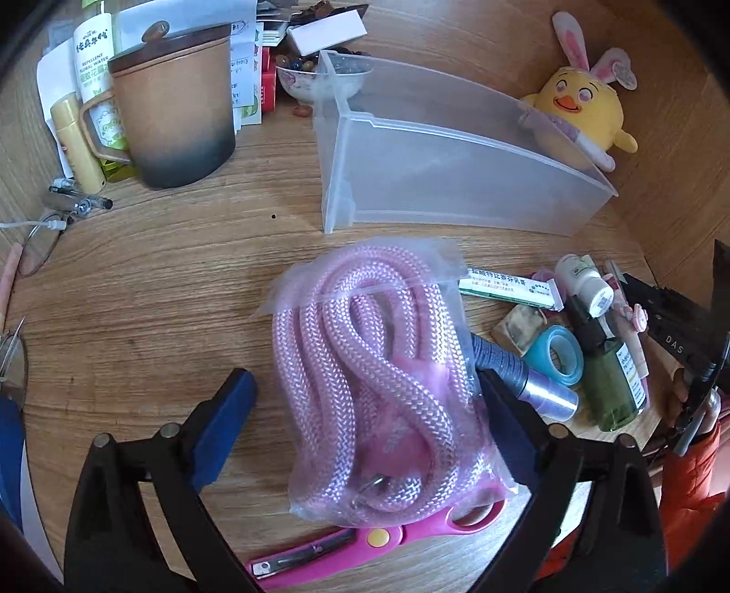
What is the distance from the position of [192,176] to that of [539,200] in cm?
25.8

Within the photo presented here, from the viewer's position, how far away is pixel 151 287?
12.5 cm

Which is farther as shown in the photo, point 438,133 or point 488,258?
point 488,258

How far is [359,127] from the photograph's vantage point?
10.6 cm

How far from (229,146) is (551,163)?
0.233 metres

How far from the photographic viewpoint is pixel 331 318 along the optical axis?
9.9 cm

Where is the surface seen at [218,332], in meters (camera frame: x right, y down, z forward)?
(-0.071, 0.018, 0.123)

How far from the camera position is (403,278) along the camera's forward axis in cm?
10.7

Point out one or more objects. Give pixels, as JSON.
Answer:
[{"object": "clear plastic bag", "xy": [379, 383]}]

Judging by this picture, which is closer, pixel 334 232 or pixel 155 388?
pixel 155 388

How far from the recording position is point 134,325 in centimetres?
11.2

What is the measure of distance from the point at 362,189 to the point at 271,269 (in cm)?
6.6

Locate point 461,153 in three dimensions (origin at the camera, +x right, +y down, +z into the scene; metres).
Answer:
(0.051, -0.075, 0.128)

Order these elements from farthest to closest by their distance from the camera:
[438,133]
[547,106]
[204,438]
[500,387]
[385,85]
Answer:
[547,106], [385,85], [438,133], [500,387], [204,438]

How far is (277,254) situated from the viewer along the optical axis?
151 millimetres

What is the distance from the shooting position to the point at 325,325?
3.92 inches

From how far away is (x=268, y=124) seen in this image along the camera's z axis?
8.90 inches

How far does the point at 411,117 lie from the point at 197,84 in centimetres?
22.0
